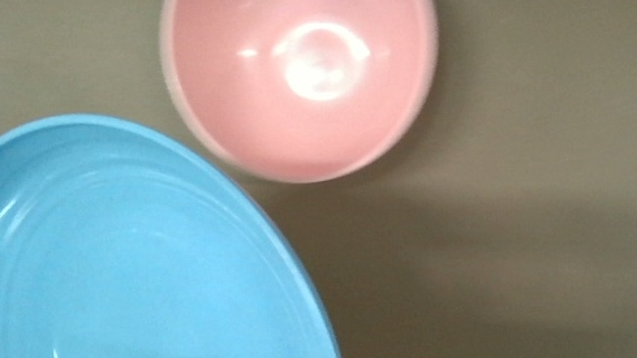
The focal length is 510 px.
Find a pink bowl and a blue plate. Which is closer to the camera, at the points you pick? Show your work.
Pink bowl: at (300, 38), depth ≈ 28.1 cm
Blue plate: at (150, 341), depth ≈ 17.5 cm
Comparison: 17.5 < 28.1
Closer to the camera: blue plate
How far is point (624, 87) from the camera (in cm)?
28.4
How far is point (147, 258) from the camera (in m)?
0.17
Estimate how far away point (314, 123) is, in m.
0.29
